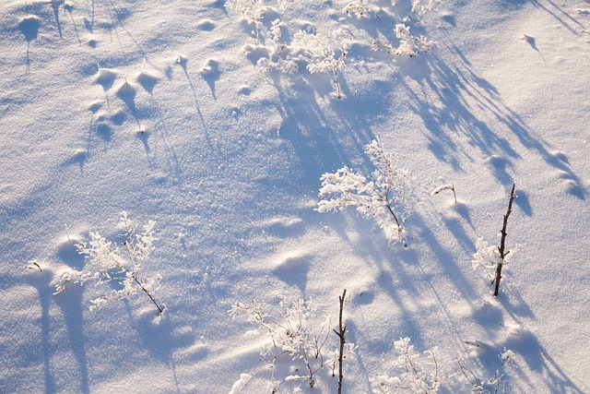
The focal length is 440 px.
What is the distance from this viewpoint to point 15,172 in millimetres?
4305

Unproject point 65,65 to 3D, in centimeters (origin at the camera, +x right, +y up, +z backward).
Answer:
(-283, 163, -541)

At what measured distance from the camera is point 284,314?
3264mm

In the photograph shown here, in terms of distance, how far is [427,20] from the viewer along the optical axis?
5859mm

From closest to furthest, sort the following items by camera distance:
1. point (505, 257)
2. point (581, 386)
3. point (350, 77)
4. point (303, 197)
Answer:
1. point (581, 386)
2. point (505, 257)
3. point (303, 197)
4. point (350, 77)

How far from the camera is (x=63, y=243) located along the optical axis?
374 cm

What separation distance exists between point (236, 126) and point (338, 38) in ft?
6.62

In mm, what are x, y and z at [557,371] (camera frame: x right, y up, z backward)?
(1673, -1111, -2787)

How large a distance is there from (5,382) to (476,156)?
428 cm

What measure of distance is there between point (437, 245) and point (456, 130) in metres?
1.48

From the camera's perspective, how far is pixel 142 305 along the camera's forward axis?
336 centimetres

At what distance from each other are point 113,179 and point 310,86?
2.40 meters

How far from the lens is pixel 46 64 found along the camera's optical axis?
545 cm

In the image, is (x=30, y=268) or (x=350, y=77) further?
(x=350, y=77)

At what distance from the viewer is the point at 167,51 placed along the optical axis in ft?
18.4

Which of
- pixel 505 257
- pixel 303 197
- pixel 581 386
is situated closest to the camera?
pixel 581 386

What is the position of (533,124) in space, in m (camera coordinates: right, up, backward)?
(2.42, 0.74, -4.43)

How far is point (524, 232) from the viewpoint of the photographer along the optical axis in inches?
141

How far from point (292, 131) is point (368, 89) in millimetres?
1084

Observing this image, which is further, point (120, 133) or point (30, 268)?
point (120, 133)

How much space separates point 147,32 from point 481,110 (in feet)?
14.3

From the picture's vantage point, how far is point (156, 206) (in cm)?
402

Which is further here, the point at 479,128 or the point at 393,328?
the point at 479,128
